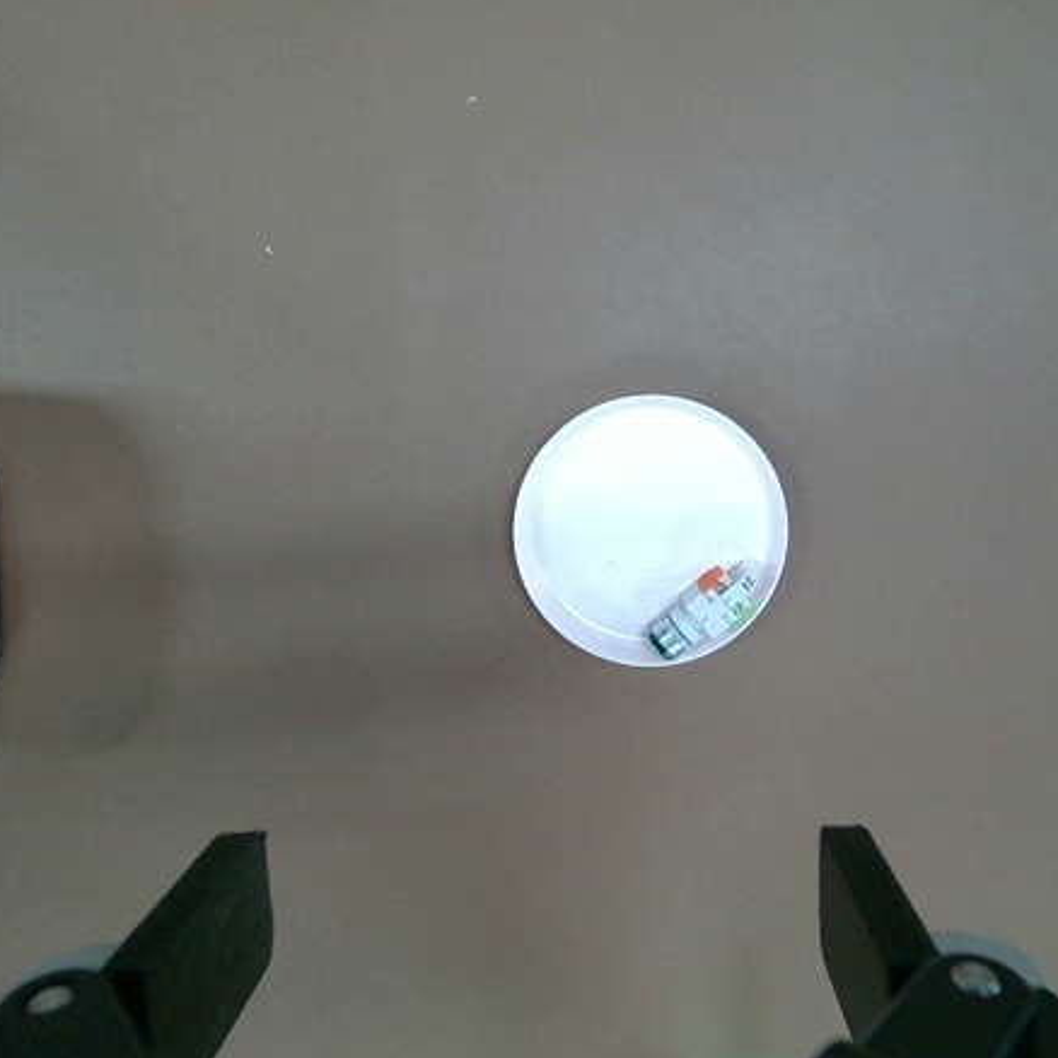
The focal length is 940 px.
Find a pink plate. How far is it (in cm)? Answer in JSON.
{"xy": [648, 527], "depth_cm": 63.8}
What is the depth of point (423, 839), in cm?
67.2
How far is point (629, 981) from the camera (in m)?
0.686
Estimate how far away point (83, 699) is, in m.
0.660
